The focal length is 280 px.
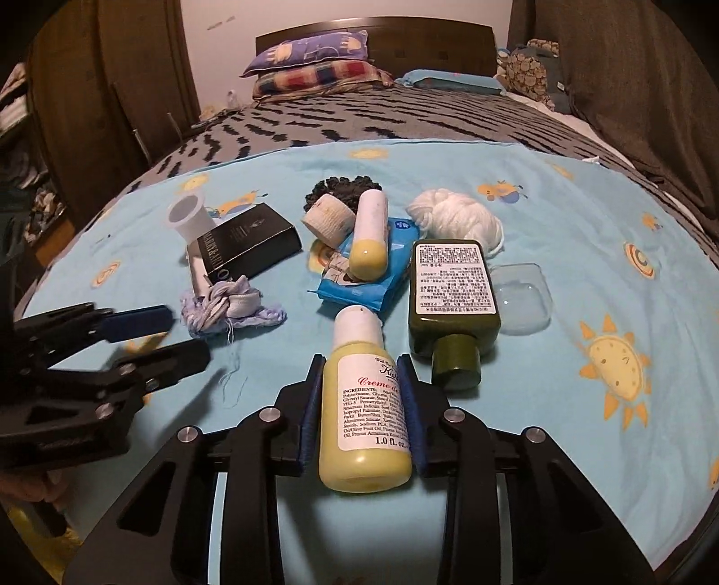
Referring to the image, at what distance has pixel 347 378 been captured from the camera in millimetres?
94

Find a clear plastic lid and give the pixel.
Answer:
(521, 297)

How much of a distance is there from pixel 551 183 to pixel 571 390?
27.9 cm

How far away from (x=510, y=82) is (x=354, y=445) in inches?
73.77

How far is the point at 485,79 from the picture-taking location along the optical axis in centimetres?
102.6

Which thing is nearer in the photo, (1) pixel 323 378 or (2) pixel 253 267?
(1) pixel 323 378

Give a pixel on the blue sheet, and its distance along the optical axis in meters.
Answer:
(584, 216), 0.206 meters

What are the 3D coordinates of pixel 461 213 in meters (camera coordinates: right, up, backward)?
(0.066, 0.053, -0.163)

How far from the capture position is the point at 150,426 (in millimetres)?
110

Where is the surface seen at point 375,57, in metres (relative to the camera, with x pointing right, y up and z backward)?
(0.094, 1.391, -1.169)

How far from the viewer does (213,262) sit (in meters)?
0.175

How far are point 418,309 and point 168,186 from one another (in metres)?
0.516

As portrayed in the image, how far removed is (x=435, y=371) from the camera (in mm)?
102

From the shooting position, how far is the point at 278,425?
0.073 meters

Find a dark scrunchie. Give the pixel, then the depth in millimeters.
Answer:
(342, 187), 235 millimeters

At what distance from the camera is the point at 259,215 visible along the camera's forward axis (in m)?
0.212

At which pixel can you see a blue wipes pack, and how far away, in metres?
(380, 291), 0.146 metres

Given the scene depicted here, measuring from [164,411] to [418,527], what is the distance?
140mm

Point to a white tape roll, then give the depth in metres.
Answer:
[328, 221], 0.175 metres

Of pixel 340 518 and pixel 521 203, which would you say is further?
pixel 521 203

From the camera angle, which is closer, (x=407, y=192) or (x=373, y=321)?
(x=373, y=321)

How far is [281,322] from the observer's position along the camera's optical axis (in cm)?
15.4

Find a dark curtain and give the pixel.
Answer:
(629, 68)
